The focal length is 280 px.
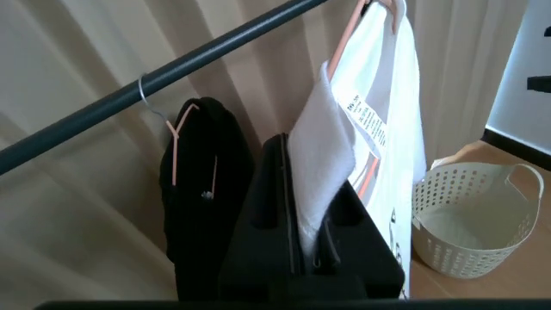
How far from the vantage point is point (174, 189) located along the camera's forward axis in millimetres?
352

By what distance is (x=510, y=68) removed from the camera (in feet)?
3.211

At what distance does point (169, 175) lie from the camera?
363mm

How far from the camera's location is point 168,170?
1.208 feet
